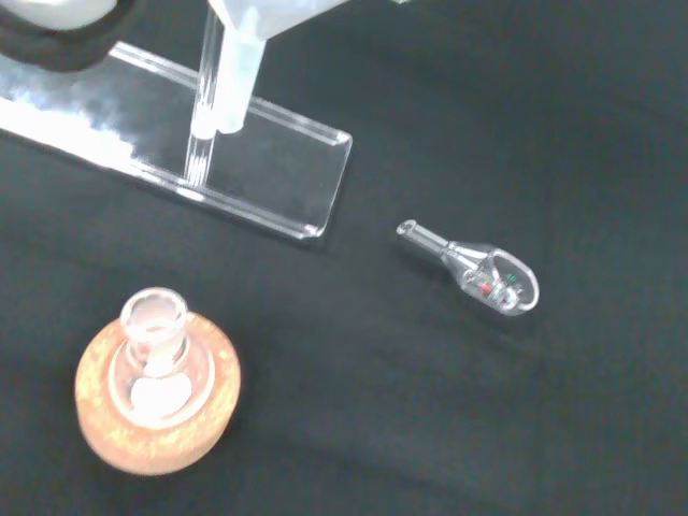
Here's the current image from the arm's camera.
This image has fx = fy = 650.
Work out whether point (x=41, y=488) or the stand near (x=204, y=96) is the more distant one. The stand near (x=204, y=96), by depth.
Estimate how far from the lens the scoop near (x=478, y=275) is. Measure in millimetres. Maybe 451mm.
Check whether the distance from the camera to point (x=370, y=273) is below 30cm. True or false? False
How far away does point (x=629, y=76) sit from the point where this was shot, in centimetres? 65.4cm from the camera.
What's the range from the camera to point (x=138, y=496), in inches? 12.9in, roughly.
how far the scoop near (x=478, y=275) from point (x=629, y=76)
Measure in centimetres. The distance is about 33.6cm.
